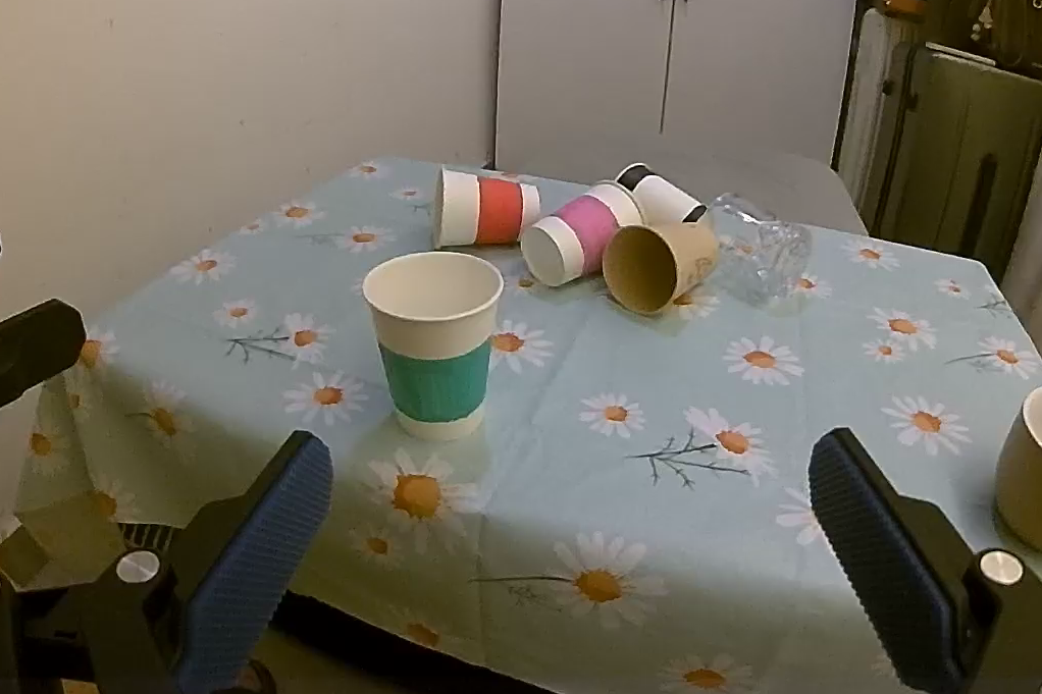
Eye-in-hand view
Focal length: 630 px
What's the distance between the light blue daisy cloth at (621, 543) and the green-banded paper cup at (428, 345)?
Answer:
138mm
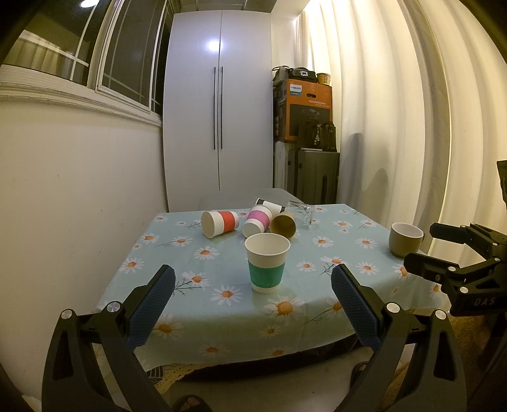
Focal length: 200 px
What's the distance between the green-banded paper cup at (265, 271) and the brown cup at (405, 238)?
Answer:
356mm
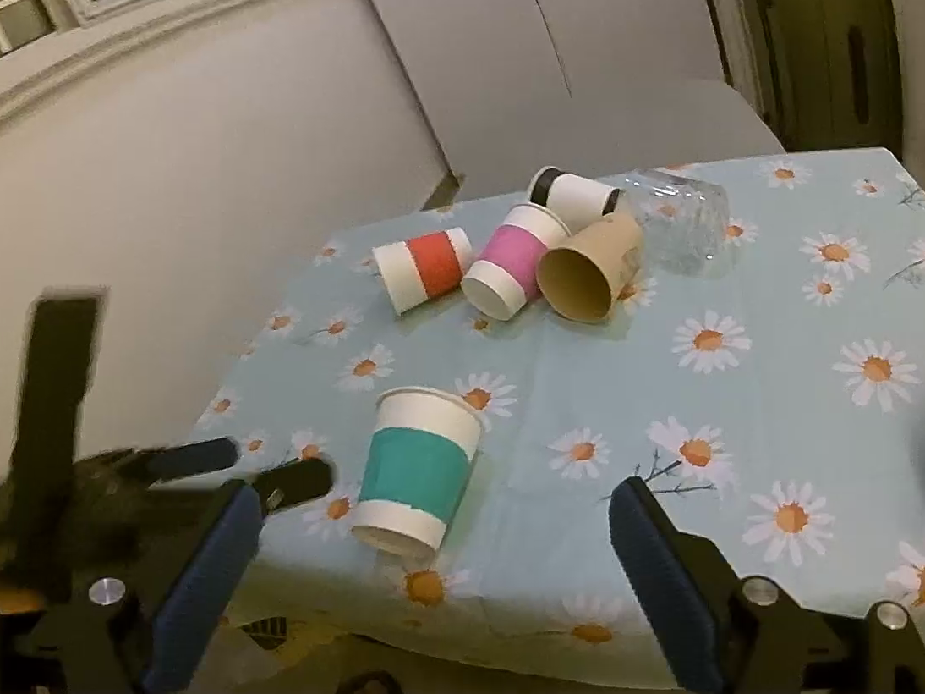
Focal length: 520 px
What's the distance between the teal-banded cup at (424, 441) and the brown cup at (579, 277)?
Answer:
202mm
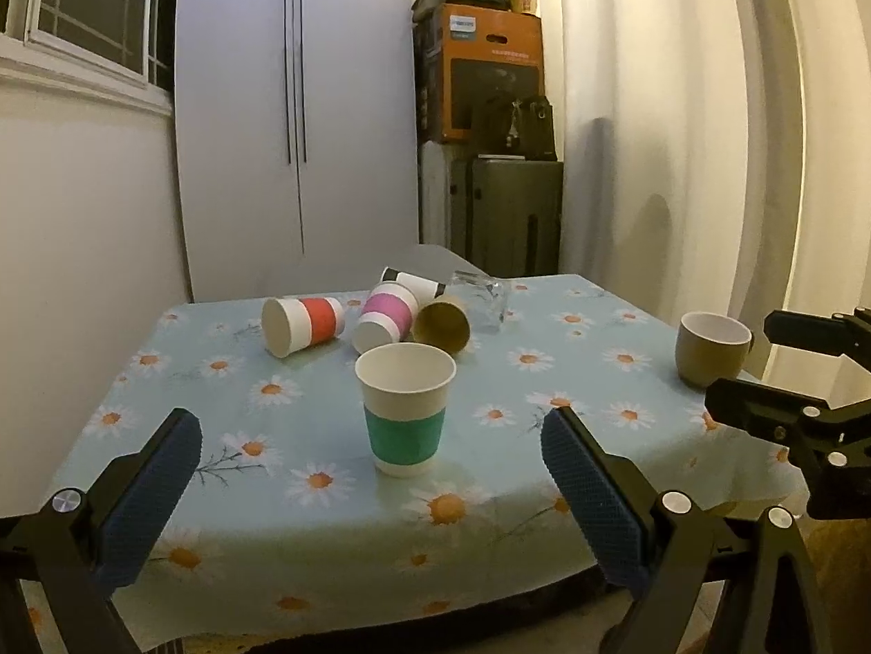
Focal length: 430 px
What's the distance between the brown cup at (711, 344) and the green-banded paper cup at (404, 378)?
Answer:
343mm
